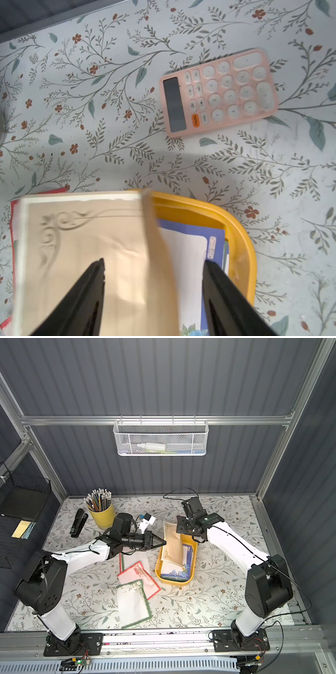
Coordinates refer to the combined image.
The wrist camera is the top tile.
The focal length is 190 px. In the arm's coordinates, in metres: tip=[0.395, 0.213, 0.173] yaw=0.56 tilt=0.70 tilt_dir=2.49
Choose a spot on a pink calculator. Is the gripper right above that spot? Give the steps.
Pink calculator: at (218, 92)
Where the gripper would land: (190, 233)
Gap right in the picture ≈ 0.040 m
Gap up in the picture ≈ 0.166 m
Picture right, in the arm's axes = (cos(yaw), sin(yaw)) = (cos(0.56), sin(0.56)) = (0.847, 0.531)
Picture up, in the arm's axes = (-sin(yaw), cos(yaw)) = (-0.531, 0.847)
Move = gap right × picture right + gap up × picture up = 0.040 × (0.847, 0.531) + 0.166 × (-0.531, 0.847) = (-0.054, 0.162) m
Target = tip + move = (0.395, 0.213) + (-0.054, 0.162) = (0.341, 0.375) m
Length of the move = √((-0.054)² + 0.162²) = 0.171 m
Lined up (within 0.02 m)? 0.171 ≥ 0.02, so no
